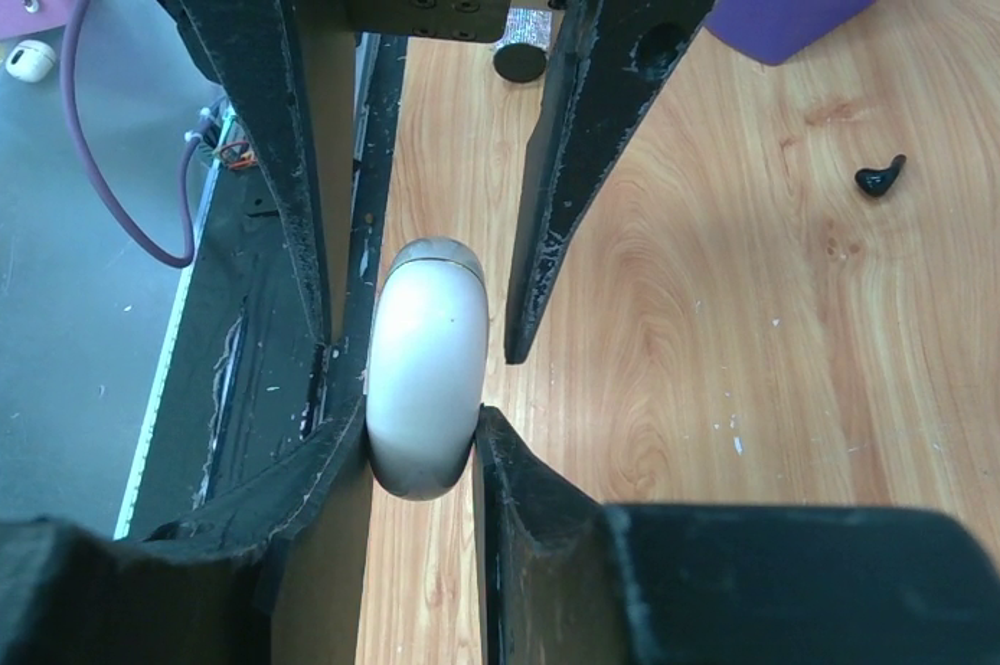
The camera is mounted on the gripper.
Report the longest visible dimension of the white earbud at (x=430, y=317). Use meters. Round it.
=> 0.05
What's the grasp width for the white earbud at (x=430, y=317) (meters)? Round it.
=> 0.02
